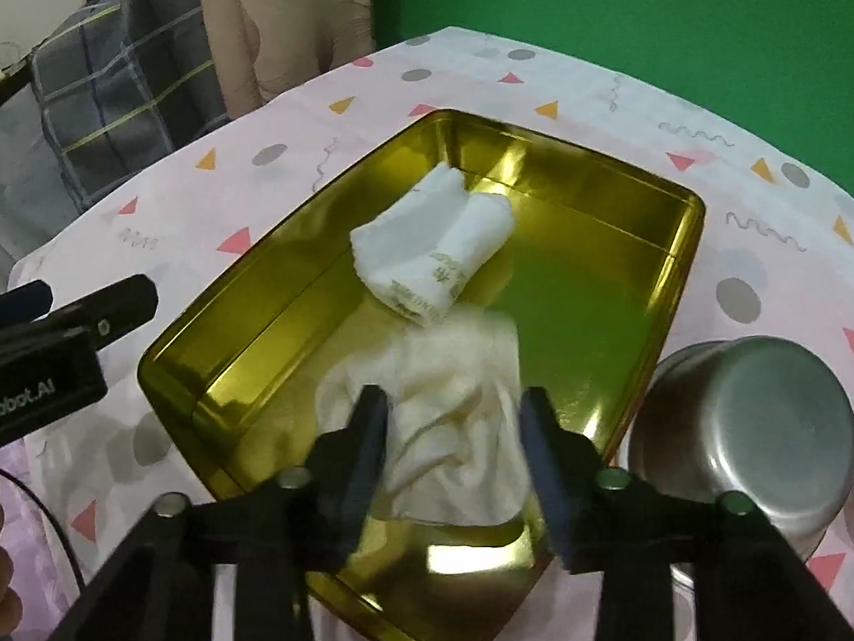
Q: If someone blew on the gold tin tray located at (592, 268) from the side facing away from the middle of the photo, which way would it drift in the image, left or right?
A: left
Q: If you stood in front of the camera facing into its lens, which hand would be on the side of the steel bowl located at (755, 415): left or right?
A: left
